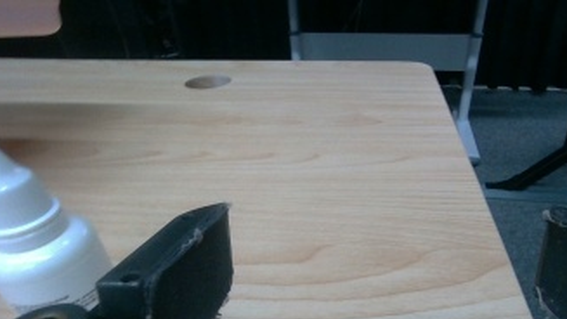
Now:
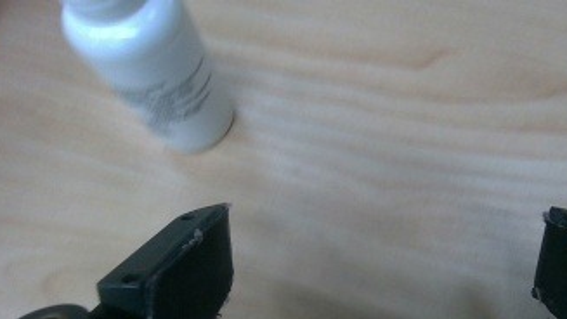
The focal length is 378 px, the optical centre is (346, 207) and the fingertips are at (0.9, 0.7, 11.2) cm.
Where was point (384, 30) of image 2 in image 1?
[272, 239]
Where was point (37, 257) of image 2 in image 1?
out of view
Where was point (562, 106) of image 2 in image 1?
[417, 271]
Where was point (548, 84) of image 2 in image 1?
[404, 257]
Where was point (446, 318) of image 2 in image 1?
out of view
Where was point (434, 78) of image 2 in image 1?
[315, 267]
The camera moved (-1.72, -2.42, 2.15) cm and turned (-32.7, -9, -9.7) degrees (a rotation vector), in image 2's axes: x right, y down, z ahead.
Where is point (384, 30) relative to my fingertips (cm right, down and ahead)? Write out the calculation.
Same point in image 1: (272, 239)
Lens distortion: small
Without the rotation = (272, 239) rotated by (32.7, 9, 9.7) degrees = (343, 0)
Shift in x = 343 − 384 = -41 px
Pixels from centre = 343 − 346 = -3 px
Depth = (focal length × move right − pixels from centre × move ahead) ÷ shift = (378 × (-1.72) − (-3) × 2.15) ÷ (-41) = (-650.16 − (-6.45)) ÷ (-41) = -643.71 ÷ (-41) = 15.7 cm
Right of the camera = (x − centre x) × depth ÷ focal length = (384 − 346) × 15.7 ÷ 378 = 1.6 cm
Down from the camera = (y − centre y) × depth ÷ focal length = (30 − 207) × 15.7 ÷ 378 = -7.4 cm
From the fingertips = (right, down, depth) − fingertips = (1.6, -7.4, 15.7) − (0.9, 0.7, 11.2) = (0.7, -8.1, 4.5) cm
Between the fingers? no
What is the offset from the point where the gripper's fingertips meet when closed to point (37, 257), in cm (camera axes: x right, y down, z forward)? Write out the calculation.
Same point in image 1: out of view, so can't triangulate
Depth by eye ≈ 12.6 cm
Right of the camera = (x − centre x) × depth ÷ focal length = (37 − 346) × 12.6 ÷ 378 = -10.3 cm
Down from the camera = (y − centre y) × depth ÷ focal length = (257 − 207) × 12.6 ÷ 378 = 1.7 cm
From the fingertips = (right, down, depth) − fingertips = (-10.3, 1.7, 12.6) − (0.9, 0.7, 11.2) = (-11.2, 1.0, 1.4) cm
Between the fingers? no
